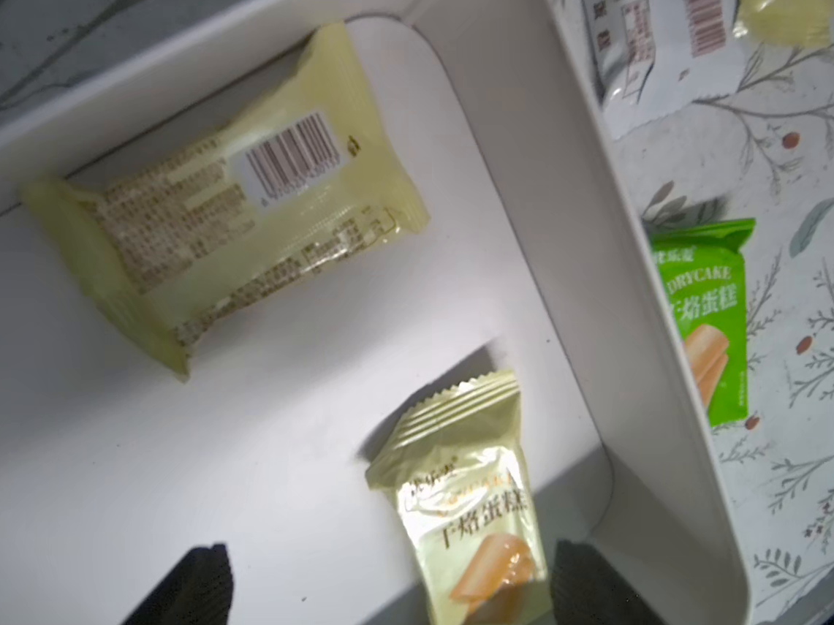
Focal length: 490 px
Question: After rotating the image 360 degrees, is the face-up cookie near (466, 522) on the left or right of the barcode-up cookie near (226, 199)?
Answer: right

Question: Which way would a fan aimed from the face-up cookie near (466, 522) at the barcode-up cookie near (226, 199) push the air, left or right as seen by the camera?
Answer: left

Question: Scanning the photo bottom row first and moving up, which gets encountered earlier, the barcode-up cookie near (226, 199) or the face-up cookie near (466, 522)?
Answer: the face-up cookie

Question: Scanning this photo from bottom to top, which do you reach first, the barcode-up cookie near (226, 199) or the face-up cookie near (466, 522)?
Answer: the face-up cookie

